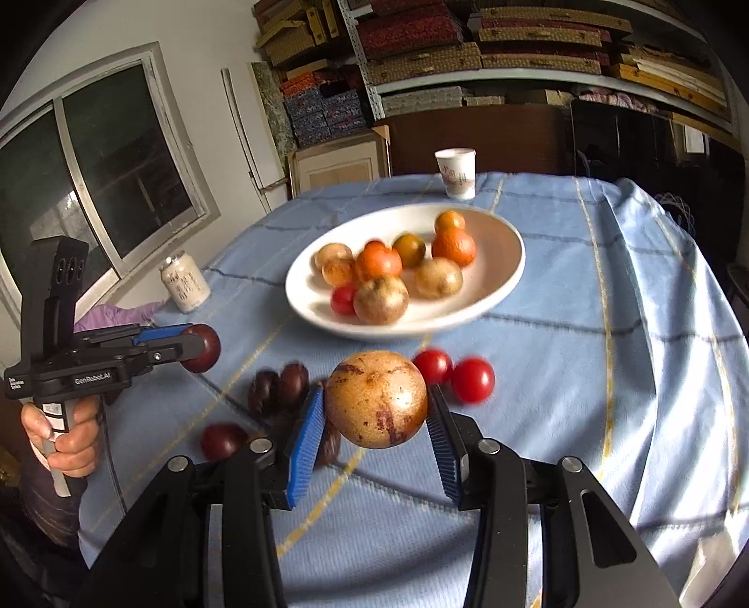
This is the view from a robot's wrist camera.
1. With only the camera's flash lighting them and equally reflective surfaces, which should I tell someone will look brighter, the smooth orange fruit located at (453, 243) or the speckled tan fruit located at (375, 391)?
The speckled tan fruit
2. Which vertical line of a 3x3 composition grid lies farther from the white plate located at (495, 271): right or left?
Left
